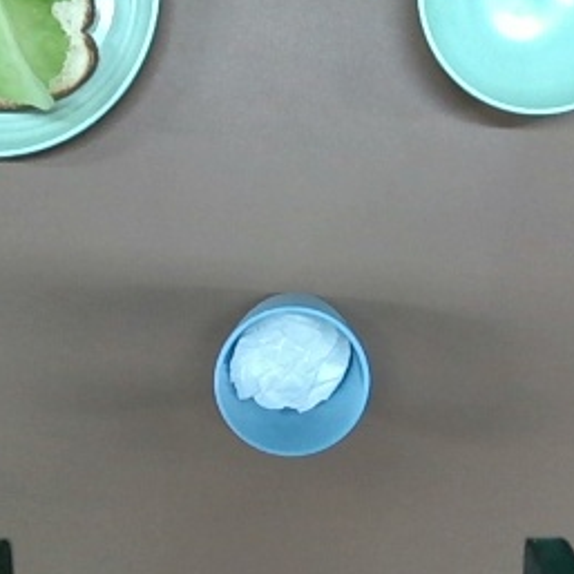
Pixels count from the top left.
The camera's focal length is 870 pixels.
**Not the length, the width: how wide is the bright cup at (x=311, y=432)?**
8.4cm

**Give me the range from the camera to the bright cup at (x=311, y=432).**
47.8cm

